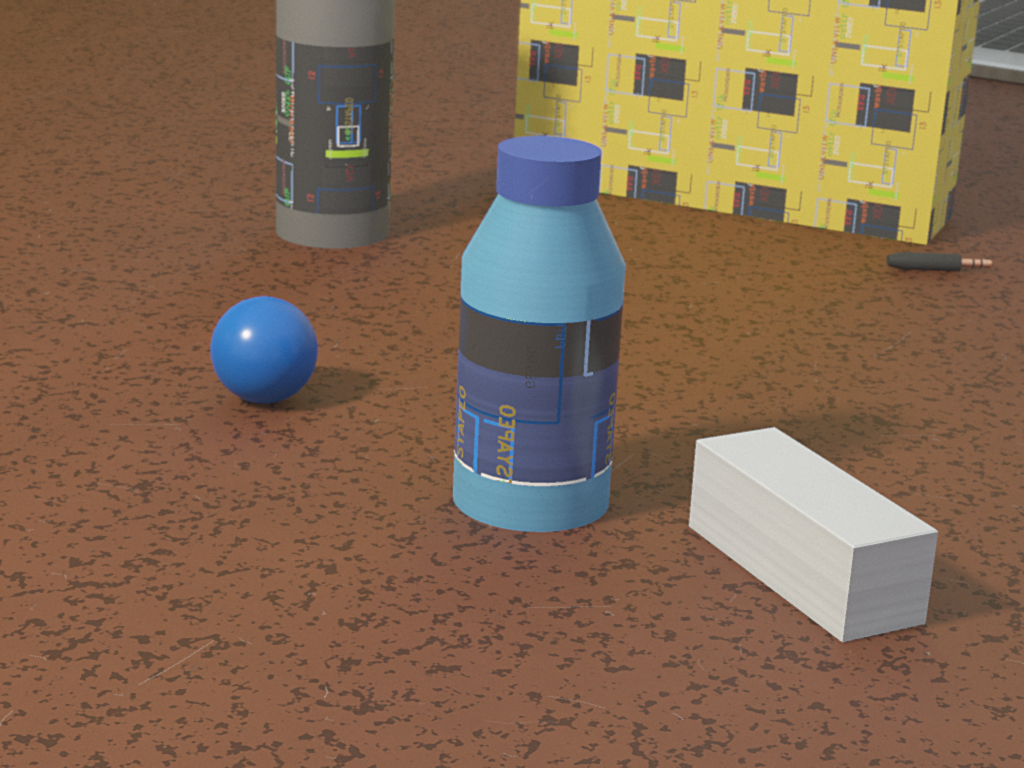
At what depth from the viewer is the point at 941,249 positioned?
2.878ft

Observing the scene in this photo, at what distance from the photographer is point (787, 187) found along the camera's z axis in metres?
0.90

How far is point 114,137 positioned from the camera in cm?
99.7

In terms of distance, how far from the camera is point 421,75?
1.17m

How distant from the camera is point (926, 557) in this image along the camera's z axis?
1.724ft

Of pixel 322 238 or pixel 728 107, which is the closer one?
pixel 322 238

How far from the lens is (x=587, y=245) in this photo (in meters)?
0.56

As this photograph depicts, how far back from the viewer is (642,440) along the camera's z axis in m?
0.65

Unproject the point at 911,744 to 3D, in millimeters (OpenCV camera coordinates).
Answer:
(98, 88, 475)

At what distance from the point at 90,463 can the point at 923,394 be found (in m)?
0.30

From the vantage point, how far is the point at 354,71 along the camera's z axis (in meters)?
0.81

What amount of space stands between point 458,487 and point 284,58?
0.960 feet

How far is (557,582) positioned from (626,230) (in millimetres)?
359

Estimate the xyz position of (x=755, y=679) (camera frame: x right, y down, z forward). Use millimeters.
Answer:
(63, 76, 502)

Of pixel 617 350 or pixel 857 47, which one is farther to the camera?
pixel 857 47

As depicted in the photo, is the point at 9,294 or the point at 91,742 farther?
the point at 9,294

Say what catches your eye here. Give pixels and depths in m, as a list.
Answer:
- plug [933, 261]: 0.841 m
- bottle [539, 344]: 0.557 m

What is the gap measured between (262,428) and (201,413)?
24 millimetres
